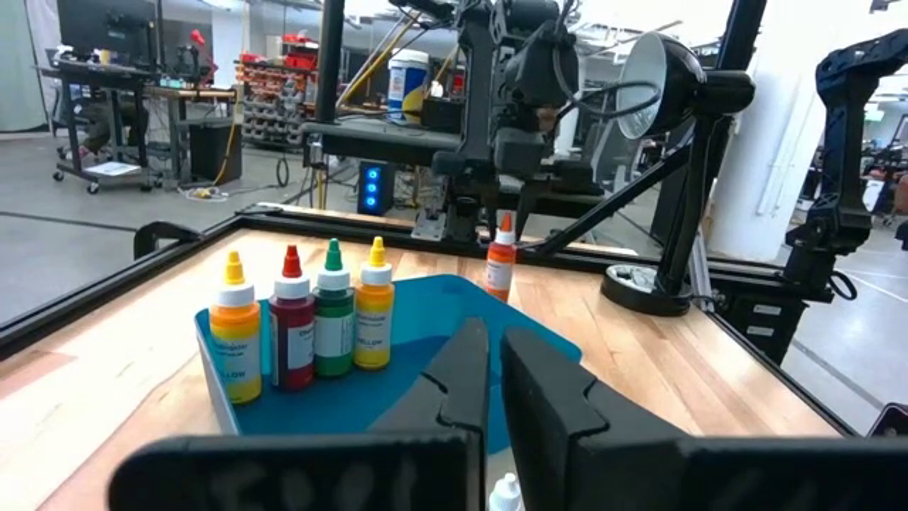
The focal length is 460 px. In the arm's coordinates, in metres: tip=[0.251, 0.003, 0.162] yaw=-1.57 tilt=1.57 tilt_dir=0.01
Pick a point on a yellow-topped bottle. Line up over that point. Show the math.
Yellow-topped bottle: at (376, 288)
Where the gripper would land: below the picture
Gap right in the picture ≈ -0.071 m
Gap up in the picture ≈ 0.283 m
Picture right, in the arm's axes = (cos(yaw), sin(yaw)) = (cos(-1.57), sin(-1.57)) = (0.001, -1.000)
Picture up, in the arm's axes = (-sin(yaw), cos(yaw)) = (1.000, 0.001)
Move = gap right · picture right + gap up · picture up = -0.071 · (0.001, -1.000) + 0.283 · (1.000, 0.001) = (0.283, 0.071) m
New position = tip + move = (0.251, 0.003) + (0.283, 0.071) = (0.534, 0.074) m
Distance to move = √(0.283² + 0.071²) = 0.292 m
Lined up before moving (within 0.02 m)? 0.292 ≥ 0.02, so no
